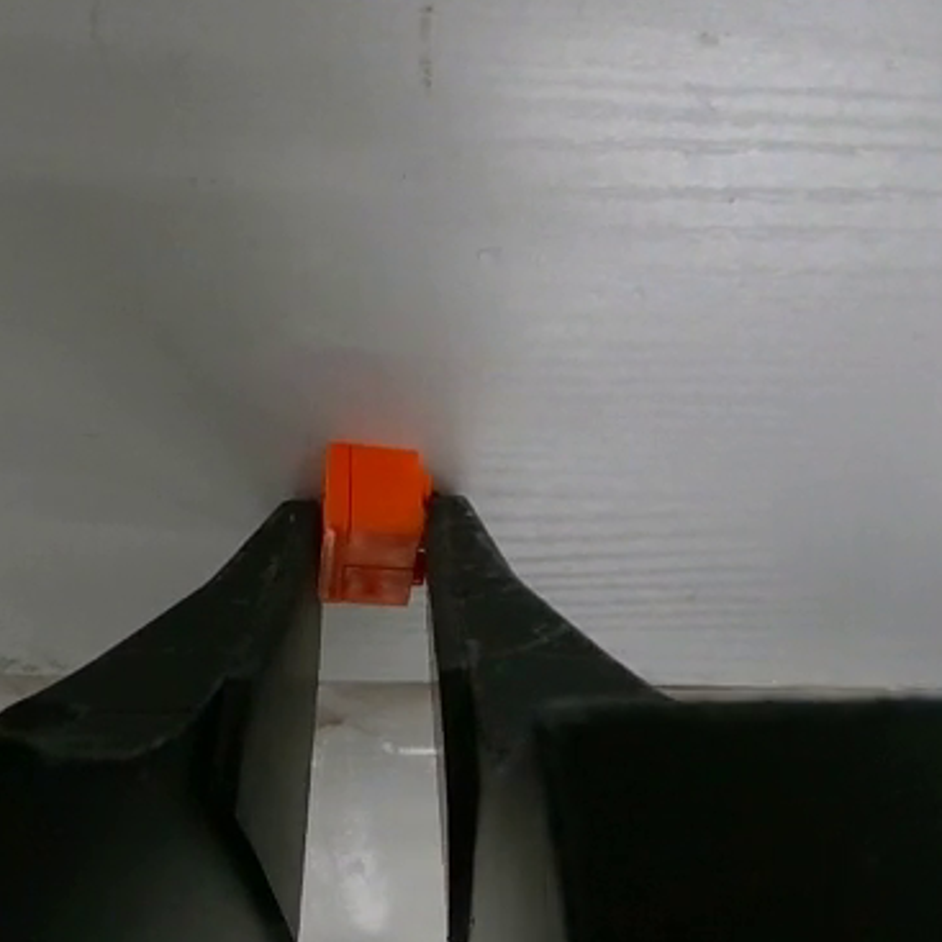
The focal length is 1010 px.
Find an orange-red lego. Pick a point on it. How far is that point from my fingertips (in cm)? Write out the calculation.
Where the fingertips would meet: pixel (371, 517), depth ≈ 14.9 cm
Orange-red lego: pixel (378, 488), depth ≈ 13.8 cm
Forward = object depth − fingertip depth = 13.8 − 14.9 = -1.1 cm
Right of the fingertips ≈ 0.1 cm
Down from the fingertips ≈ -0.5 cm
Distance = √(forward² + right² + down²) = √((-1.1)² + 0.1² + (-0.5)²) = 1.2 cm
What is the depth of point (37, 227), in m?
0.119
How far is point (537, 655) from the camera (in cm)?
8.5
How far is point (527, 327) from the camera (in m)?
0.131
